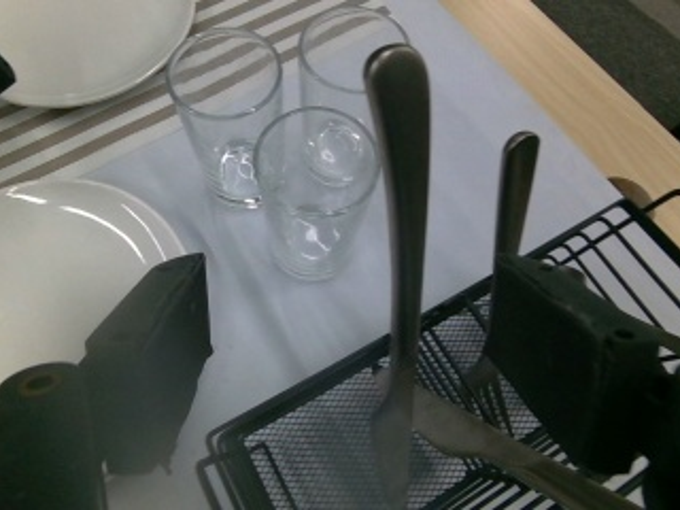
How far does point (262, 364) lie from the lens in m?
0.294

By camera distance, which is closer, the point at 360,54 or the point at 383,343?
the point at 383,343

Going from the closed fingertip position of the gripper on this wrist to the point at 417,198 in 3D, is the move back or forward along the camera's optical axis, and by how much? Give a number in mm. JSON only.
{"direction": "forward", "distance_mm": 25}

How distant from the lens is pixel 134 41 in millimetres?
383

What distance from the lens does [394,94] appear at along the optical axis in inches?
4.70

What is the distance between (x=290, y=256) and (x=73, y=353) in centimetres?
15.0

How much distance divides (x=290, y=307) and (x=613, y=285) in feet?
0.735

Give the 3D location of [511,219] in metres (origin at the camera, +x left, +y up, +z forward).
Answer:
(-0.058, 0.012, 0.162)

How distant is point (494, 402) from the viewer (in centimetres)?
26.2

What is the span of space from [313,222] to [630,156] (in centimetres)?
31.7

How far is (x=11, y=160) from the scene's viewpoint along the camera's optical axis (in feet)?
1.093

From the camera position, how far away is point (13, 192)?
0.299 m

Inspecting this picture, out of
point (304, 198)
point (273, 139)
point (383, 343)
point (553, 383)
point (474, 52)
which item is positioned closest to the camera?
point (553, 383)

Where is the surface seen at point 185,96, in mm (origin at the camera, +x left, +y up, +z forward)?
(89, 91, 260)

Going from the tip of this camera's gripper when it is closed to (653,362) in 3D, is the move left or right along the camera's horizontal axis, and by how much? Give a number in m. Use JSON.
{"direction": "right", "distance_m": 0.044}

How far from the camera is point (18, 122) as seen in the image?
1.134 feet

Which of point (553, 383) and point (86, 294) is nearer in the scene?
point (553, 383)

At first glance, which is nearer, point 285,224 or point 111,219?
point 285,224

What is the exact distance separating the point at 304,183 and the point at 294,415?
0.149 m

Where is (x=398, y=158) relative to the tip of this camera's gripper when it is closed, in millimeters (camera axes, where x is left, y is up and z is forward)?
(-15, 33, 17)

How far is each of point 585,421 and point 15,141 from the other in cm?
40.9

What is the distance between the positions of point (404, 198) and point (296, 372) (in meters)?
0.188

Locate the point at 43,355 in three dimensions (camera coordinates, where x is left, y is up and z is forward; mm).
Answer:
(187, -64, 279)

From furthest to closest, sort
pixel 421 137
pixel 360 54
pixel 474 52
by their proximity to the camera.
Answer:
pixel 474 52 > pixel 360 54 > pixel 421 137

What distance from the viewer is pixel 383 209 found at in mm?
341

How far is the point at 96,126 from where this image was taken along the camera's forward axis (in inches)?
13.74

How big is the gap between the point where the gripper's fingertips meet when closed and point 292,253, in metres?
0.167
